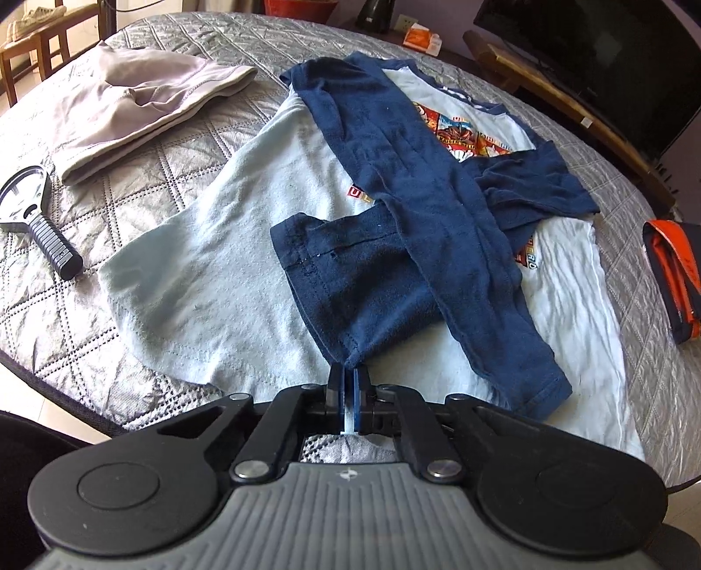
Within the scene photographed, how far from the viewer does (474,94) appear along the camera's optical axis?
383mm

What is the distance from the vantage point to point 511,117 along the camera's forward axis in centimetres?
36.0

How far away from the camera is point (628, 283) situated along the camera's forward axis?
27.5cm

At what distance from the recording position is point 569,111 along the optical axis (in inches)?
27.59

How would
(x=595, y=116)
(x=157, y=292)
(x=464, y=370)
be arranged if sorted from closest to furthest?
(x=157, y=292)
(x=464, y=370)
(x=595, y=116)

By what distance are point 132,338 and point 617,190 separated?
682 millimetres

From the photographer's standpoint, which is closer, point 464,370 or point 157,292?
point 157,292

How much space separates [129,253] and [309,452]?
0.429 ft

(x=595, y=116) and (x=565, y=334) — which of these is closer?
(x=565, y=334)

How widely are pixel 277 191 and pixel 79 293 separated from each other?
13.6 cm

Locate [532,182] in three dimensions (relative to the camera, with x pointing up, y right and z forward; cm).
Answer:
(12.0, 19.0, 28.5)

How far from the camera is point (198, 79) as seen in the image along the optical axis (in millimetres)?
233

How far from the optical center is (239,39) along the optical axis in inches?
12.60

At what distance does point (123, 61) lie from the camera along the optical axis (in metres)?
0.208

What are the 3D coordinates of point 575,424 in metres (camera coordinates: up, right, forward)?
(-0.084, 0.152, 0.168)

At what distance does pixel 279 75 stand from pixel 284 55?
0.215 feet

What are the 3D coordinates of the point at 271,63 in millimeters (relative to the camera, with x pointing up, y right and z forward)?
(264, -87, 292)

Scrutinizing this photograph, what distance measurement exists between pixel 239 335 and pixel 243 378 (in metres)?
0.021

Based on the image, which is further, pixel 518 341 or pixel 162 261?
pixel 518 341

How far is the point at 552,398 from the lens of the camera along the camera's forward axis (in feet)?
0.531

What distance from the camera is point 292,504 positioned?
0.050m

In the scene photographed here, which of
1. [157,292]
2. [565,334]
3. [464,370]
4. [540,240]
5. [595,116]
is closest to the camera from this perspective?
[157,292]

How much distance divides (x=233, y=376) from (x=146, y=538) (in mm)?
104
